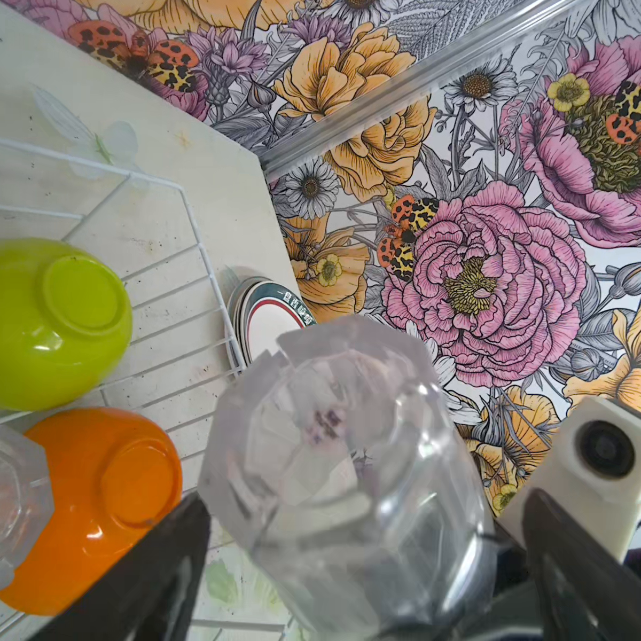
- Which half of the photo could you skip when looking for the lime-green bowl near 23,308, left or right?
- Right
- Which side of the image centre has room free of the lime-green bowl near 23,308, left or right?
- Right
